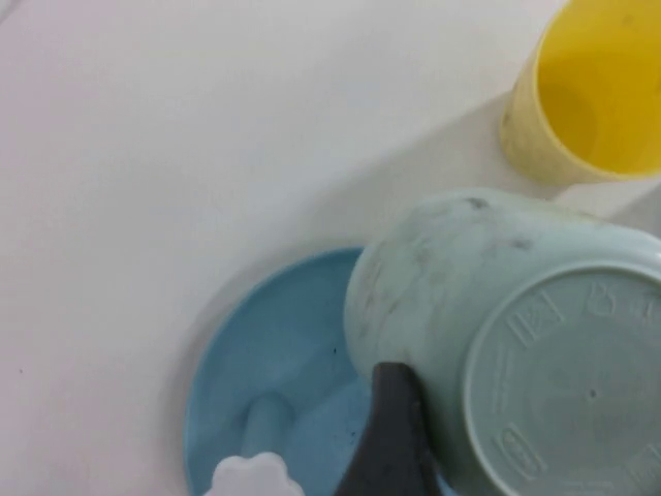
Q1. How far off is the spot at pixel (535, 235) from the spot at pixel (584, 104)? In centimeters, please. Roughly is fine.
A1. 25 cm

Q2. Would you say the spot at pixel (26, 478) is behind the spot at pixel (535, 235), depth-wise, from the camera's view? (yes/no)
A2. yes

Q3. I'm checking: the spot at pixel (43, 305) further than 20 cm from the camera? (yes/no)
A3. yes

Q4. How far off is the spot at pixel (249, 312) from the spot at pixel (100, 265)? In centimeters, please. Roughly is fine.
A4. 9 cm

Q5. What distance separates the spot at pixel (177, 81) from the camera? In centimeters, please. Roughly is fine.
A5. 35 cm

